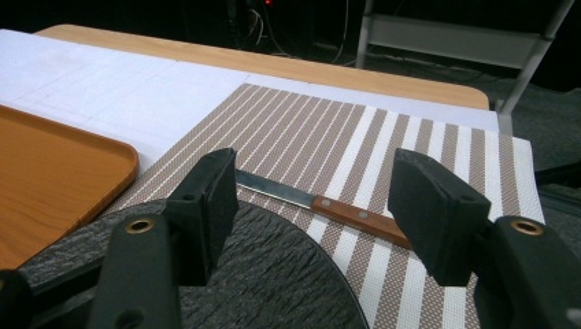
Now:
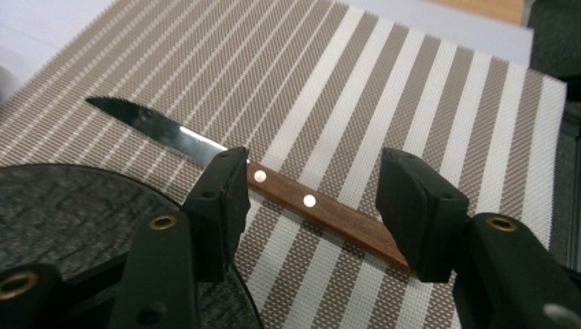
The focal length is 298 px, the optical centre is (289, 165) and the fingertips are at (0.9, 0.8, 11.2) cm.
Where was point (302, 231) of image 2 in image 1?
[360, 239]
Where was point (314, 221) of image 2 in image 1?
[368, 229]
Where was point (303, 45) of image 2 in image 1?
[339, 129]
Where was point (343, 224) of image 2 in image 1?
[389, 228]
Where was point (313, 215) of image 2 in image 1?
[367, 224]
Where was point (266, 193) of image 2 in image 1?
[331, 214]
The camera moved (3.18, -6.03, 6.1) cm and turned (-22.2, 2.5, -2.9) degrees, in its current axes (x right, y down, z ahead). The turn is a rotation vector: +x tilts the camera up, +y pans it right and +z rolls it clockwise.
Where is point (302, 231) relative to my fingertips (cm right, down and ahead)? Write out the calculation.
In image 1: (360, 239)
Lens distortion: small
Without the rotation = (360, 239) rotated by (22.2, -2.5, 2.9) degrees = (344, 125)
Disparity in y = 125 - 231 = -106 px
Pixels from centre = 125 - 165 = -40 px
Depth = (focal length × move down - pixels from centre × move ahead) / disparity = (298 × (-6.03) - (-40) × 6.1) / (-106) = (-1796.94 - (-244)) / (-106) = -1552.94 / (-106) = 14.7 cm
Right of the camera = (x - centre x) × depth / focal length = (302 - 289) × 14.7 / 298 = 0.6 cm
Down from the camera = (y - centre y) × depth / focal length = (231 - 165) × 14.7 / 298 = 3.3 cm
Offset = (right, down, depth) - fingertips = (0.6, 3.3, 14.7) - (0.9, 0.8, 11.2) = (-0.3, 2.5, 3.5) cm
Would closing now pinch that exact spot? no
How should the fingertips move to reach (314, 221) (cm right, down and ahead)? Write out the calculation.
In image 1: (368, 229)
Lens distortion: small
Without the rotation = (368, 229) rotated by (22.2, -2.5, 2.9) degrees = (353, 116)
Disparity in y = 116 - 221 = -105 px
Pixels from centre = 116 - 165 = -49 px
Depth = (focal length × move down - pixels from centre × move ahead) / disparity = (298 × (-6.03) - (-49) × 6.1) / (-105) = (-1796.94 - (-298.9)) / (-105) = -1498.04 / (-105) = 14.3 cm
Right of the camera = (x - centre x) × depth / focal length = (314 - 289) × 14.3 / 298 = 1.2 cm
Down from the camera = (y - centre y) × depth / focal length = (221 - 165) × 14.3 / 298 = 2.7 cm
Offset = (right, down, depth) - fingertips = (1.2, 2.7, 14.3) - (0.9, 0.8, 11.2) = (0.3, 1.9, 3.1) cm
Would closing now pinch that exact spot? no
